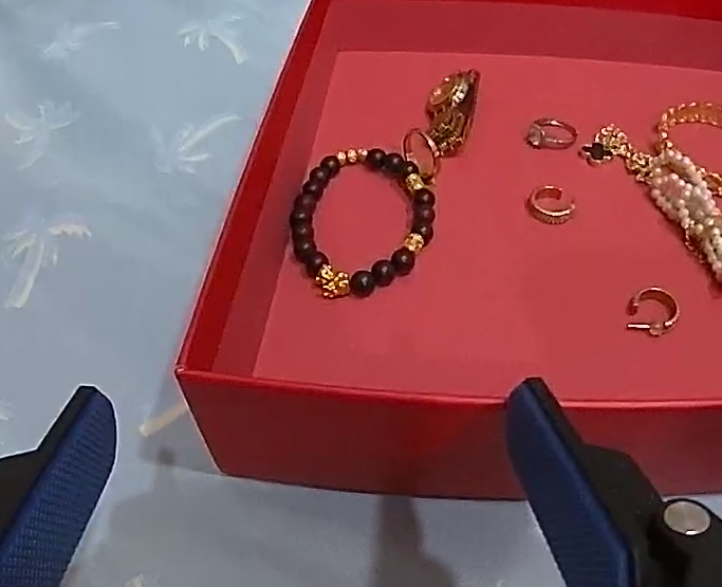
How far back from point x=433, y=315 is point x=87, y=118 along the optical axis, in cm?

Depth difference is 7.8 cm.

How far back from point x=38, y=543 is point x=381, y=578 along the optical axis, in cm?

Depth difference is 7.4 cm.

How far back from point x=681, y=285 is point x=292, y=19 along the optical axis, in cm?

Depth difference is 12.5 cm.

